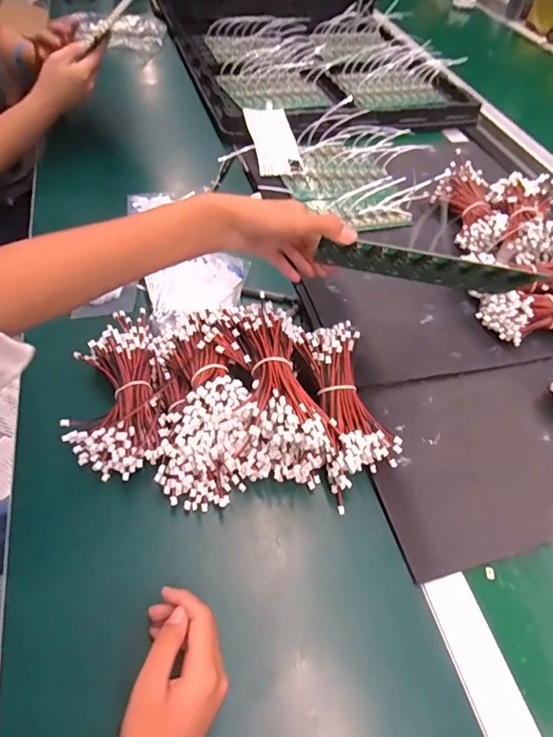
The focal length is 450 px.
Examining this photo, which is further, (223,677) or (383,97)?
(383,97)

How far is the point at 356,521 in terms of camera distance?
427mm

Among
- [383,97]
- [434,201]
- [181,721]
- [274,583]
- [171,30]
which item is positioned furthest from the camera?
[171,30]

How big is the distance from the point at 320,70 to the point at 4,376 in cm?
89.3

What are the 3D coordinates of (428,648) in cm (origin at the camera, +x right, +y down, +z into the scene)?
(12.6, 23.3, 37.1)

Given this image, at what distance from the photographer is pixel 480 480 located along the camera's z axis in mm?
460

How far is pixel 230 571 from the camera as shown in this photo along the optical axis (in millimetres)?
407

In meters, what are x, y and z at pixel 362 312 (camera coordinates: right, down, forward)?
(0.107, -0.069, 0.551)

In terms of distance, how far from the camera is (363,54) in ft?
3.16

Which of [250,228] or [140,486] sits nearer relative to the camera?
[250,228]

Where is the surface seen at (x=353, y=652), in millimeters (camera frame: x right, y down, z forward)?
(65, 239, 375)

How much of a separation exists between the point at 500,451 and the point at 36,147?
815mm

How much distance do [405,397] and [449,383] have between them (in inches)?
2.46

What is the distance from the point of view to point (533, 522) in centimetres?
43.6

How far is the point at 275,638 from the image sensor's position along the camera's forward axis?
1.258ft

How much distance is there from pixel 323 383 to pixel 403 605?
0.700ft

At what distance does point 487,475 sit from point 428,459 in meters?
0.06

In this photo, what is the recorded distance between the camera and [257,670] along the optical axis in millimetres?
369

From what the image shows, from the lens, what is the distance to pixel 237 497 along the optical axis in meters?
0.44

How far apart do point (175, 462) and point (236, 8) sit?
1178 mm

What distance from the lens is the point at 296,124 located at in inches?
32.18

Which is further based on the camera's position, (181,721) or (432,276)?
(432,276)

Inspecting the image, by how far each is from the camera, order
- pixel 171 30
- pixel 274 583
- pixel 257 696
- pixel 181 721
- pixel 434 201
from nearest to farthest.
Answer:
1. pixel 181 721
2. pixel 257 696
3. pixel 274 583
4. pixel 434 201
5. pixel 171 30
